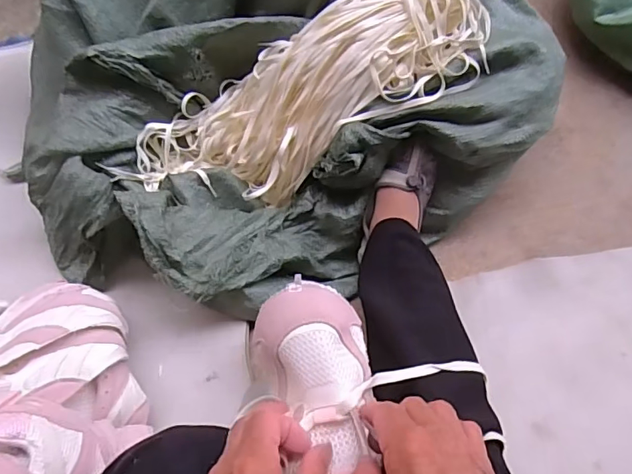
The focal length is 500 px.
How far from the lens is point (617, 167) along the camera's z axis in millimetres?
884

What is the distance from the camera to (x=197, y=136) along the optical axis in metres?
0.770

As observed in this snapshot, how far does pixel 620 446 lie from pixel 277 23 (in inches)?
29.44

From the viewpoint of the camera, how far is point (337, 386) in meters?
0.347

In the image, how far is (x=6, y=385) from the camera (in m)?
0.530

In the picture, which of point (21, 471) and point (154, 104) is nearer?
point (21, 471)

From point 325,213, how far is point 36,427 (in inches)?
16.99

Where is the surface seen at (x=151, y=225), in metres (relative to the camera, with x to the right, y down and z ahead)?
(-0.203, -0.014, 0.618)

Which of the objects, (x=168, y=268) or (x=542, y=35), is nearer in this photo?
(x=168, y=268)

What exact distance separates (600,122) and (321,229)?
23.92 inches

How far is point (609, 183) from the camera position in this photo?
2.829 feet

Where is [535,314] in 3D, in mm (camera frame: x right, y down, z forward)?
(326, 114, 756)

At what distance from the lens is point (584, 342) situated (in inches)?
29.64

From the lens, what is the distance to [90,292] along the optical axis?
625mm

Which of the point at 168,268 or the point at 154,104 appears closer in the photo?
the point at 168,268

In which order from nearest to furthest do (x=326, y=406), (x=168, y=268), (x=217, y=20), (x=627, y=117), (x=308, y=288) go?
(x=326, y=406), (x=308, y=288), (x=168, y=268), (x=217, y=20), (x=627, y=117)

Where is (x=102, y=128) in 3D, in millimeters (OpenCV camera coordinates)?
(-307, -156, 713)

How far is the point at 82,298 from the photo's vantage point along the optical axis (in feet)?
2.000

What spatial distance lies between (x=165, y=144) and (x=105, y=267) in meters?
0.199

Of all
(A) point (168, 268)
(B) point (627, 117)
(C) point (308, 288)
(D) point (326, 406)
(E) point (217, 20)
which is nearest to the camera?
(D) point (326, 406)

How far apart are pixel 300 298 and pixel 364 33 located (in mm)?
416

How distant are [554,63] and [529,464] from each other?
1.808 ft

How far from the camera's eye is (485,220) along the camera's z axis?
32.66 inches
